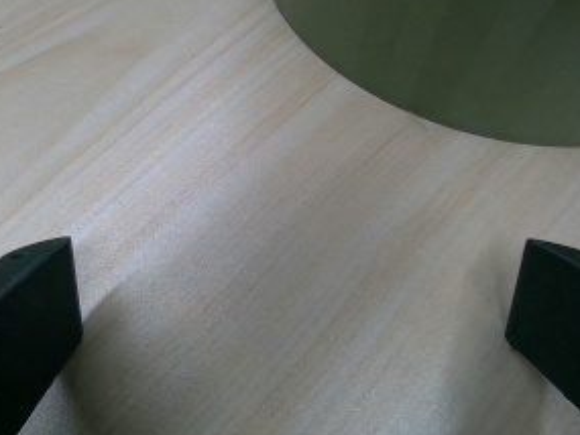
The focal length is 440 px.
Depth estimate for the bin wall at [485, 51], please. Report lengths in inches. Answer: 4.0 inches
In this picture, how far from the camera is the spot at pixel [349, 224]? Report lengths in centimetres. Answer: 11.0 centimetres
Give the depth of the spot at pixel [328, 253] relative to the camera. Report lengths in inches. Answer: 4.2 inches
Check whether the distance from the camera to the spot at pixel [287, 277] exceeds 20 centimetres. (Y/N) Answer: N
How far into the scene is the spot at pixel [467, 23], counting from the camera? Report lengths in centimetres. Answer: 9.8 centimetres
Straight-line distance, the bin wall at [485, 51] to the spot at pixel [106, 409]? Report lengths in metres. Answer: 0.111 metres
